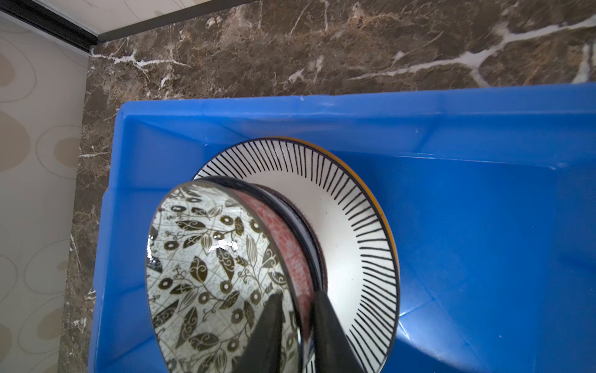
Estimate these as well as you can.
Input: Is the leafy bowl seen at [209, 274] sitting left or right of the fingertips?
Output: left
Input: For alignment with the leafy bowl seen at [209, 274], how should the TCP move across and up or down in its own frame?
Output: left 6.2 cm, then down 3.4 cm
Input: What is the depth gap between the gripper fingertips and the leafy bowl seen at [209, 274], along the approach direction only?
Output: 4.6 cm
